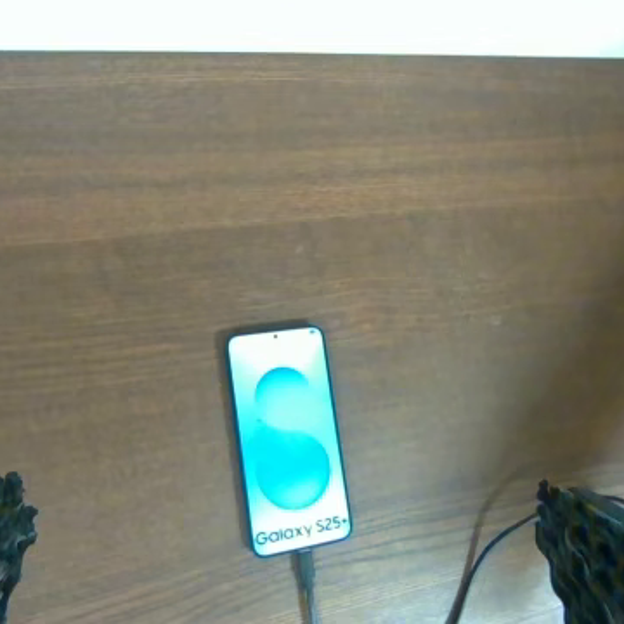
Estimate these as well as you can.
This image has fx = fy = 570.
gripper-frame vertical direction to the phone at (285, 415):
down
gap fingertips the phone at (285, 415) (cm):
32
